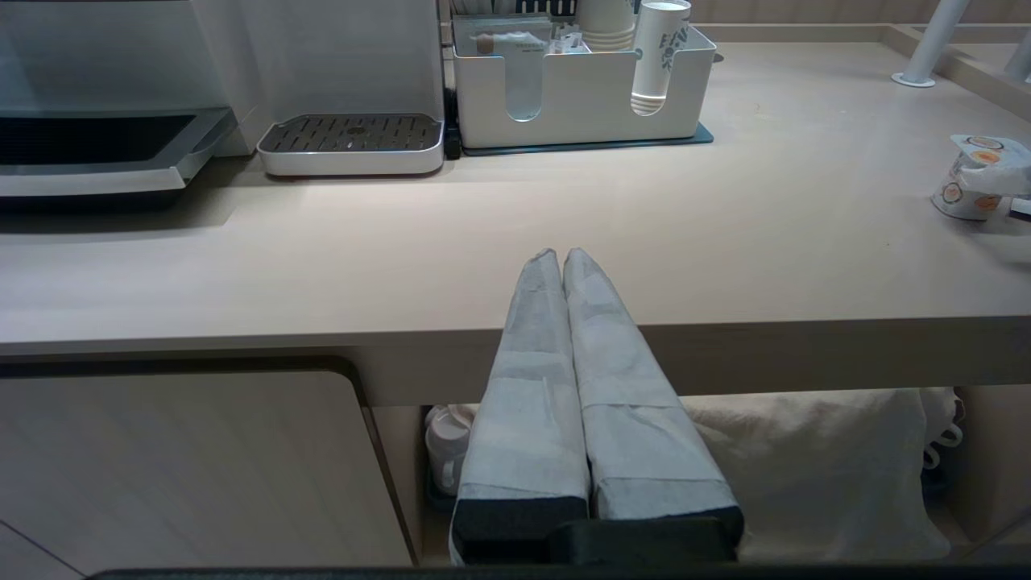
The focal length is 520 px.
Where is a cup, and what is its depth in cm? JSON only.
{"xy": [656, 69], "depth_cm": 56.4}
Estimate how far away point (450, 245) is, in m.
0.465
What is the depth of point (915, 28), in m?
0.889
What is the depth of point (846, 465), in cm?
72.4
